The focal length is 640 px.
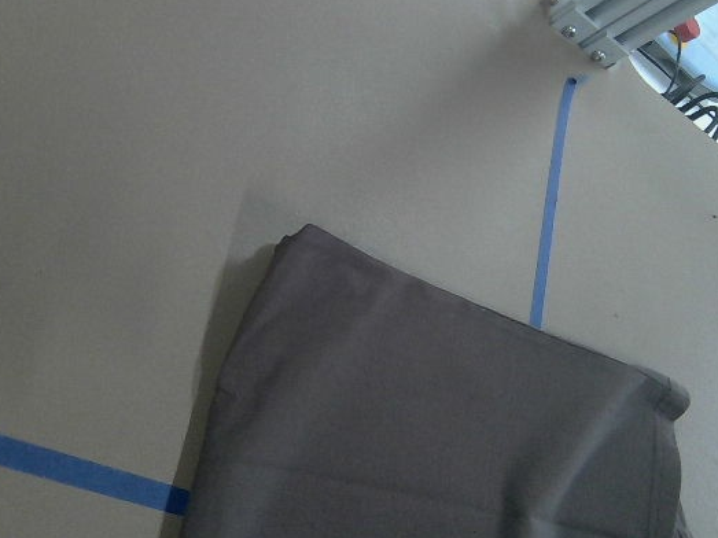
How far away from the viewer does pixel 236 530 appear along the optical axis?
26.4 centimetres

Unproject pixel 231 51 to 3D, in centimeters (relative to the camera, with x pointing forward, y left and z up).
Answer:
(31.7, 6.4, 10.9)

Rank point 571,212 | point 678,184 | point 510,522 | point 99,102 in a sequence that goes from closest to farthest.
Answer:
point 99,102 < point 510,522 < point 571,212 < point 678,184

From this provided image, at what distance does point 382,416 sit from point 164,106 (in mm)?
181

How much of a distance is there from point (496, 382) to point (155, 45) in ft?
0.82

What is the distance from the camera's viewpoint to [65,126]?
0.26 metres

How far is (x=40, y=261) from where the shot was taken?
24.6 cm

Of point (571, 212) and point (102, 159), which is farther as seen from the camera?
point (571, 212)

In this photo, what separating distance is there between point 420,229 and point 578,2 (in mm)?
218

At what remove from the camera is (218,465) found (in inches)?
10.43

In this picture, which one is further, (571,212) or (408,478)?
(571,212)

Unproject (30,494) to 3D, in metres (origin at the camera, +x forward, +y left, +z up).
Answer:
(0.226, 0.119, -0.082)

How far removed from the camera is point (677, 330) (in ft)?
1.57

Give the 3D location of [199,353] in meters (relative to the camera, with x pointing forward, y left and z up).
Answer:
(0.274, 0.069, -0.037)

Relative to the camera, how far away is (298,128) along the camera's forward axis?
1.082 feet

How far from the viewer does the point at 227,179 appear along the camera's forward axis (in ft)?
0.98

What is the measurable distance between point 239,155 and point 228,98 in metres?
0.03

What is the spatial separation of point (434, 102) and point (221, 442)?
237 millimetres

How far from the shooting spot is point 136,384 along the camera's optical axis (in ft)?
0.84

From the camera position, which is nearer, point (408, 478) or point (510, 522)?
point (408, 478)

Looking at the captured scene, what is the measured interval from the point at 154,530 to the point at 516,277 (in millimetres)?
250

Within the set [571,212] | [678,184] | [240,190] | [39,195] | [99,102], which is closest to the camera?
[39,195]

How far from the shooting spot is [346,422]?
1.002 feet
